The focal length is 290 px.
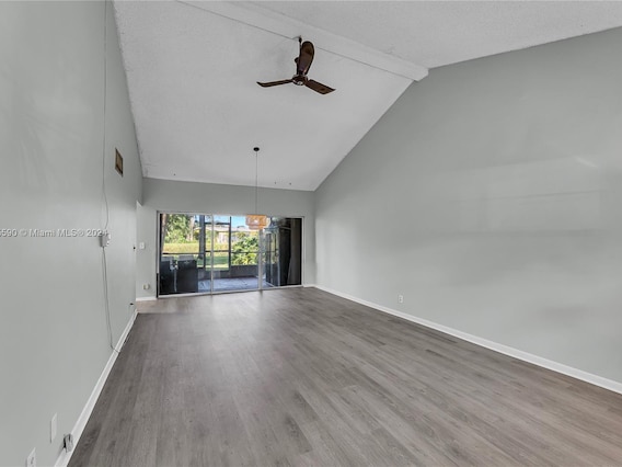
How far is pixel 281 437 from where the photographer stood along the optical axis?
207cm

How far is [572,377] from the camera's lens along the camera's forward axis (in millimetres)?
2944

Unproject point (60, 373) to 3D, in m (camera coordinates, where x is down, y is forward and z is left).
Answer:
(0.85, 1.80, 1.52)

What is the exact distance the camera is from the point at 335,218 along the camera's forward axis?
7.16 metres

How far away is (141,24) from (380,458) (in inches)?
187

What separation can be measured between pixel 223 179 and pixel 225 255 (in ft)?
6.32

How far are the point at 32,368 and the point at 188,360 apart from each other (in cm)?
208

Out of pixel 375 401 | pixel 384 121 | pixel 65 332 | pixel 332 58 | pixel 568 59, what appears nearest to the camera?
pixel 65 332

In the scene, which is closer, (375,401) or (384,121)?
(375,401)

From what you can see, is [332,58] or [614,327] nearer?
[614,327]

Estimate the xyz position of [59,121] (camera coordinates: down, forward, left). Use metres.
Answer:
(-0.68, 1.78, 1.51)

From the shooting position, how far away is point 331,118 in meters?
5.37

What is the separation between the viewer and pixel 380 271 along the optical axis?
5.59m

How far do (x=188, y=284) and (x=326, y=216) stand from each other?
12.5 ft

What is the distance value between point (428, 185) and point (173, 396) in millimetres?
4292

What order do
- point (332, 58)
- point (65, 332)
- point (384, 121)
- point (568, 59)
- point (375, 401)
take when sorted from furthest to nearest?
point (384, 121) > point (332, 58) > point (568, 59) > point (375, 401) > point (65, 332)

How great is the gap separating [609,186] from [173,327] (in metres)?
5.72

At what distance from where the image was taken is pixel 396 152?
5.19 m

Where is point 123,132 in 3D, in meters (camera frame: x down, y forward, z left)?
(-1.32, 3.82, 2.44)

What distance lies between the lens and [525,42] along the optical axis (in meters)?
3.20

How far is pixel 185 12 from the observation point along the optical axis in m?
3.27

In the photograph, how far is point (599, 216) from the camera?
9.24ft

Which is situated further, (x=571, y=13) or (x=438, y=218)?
(x=438, y=218)
